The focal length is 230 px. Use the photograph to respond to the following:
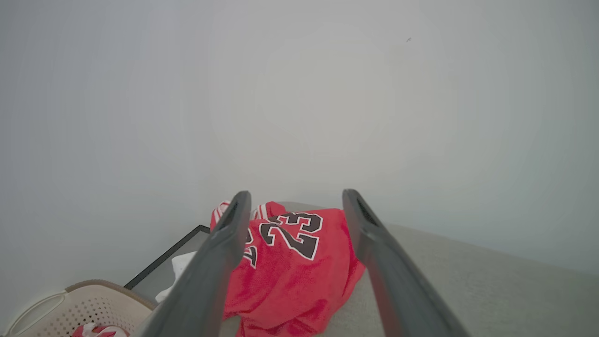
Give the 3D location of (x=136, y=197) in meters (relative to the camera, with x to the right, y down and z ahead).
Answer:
(-0.474, 0.100, 0.666)

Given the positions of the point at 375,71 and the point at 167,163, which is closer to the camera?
the point at 375,71

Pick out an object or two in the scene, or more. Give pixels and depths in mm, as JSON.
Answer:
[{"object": "garment", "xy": [290, 271], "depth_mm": 256}, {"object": "beige perforated basket", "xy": [79, 309], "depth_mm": 529}, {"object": "dark-framed panel", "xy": [162, 260], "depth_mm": 806}]

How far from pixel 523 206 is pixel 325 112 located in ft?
1.555

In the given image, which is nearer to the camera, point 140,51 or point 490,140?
point 490,140

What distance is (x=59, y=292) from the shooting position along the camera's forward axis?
0.508 m

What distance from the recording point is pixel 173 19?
2.059 feet

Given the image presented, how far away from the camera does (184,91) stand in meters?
0.702

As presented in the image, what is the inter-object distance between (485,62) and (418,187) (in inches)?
11.19

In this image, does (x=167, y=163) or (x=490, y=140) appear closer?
(x=490, y=140)

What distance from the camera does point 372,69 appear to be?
1.613 feet

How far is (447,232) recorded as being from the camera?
54.5cm

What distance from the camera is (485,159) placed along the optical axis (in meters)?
0.470

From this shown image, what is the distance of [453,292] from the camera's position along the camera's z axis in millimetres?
305

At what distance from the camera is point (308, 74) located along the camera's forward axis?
1.791 ft

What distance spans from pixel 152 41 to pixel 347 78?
53.1 centimetres

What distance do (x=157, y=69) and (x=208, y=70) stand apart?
14.2 cm

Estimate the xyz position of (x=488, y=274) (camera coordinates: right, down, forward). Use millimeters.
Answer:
(288, 169, 338)
